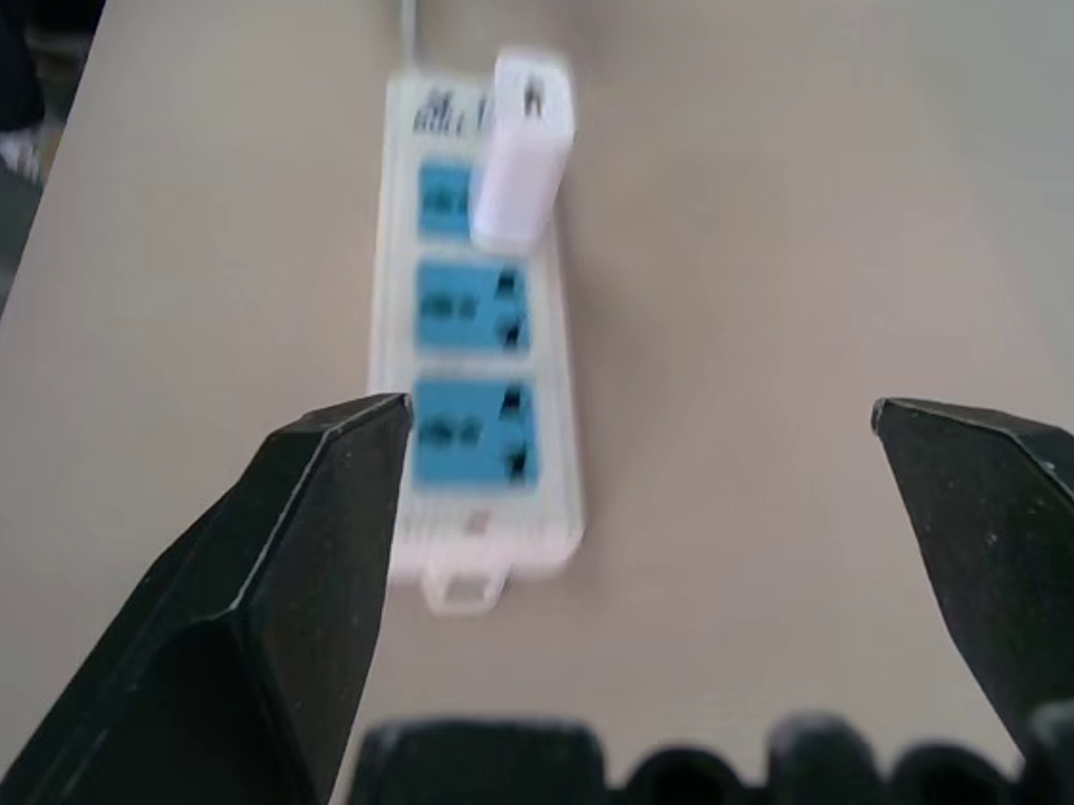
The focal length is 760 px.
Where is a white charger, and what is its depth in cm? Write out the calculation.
Location: (530, 142)
Opposite edges: (488, 145), (567, 160)
Size in pixels = sqrt((567 - 488)^2 + (160 - 145)^2) = 80 px
Real size: about 2.4 cm
Distance from the camera = focal length * real size / size in pixels = 760 * 2.4 / 80 = 22.8 cm
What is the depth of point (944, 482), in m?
0.088
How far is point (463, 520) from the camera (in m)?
0.206
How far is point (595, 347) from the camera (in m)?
0.278
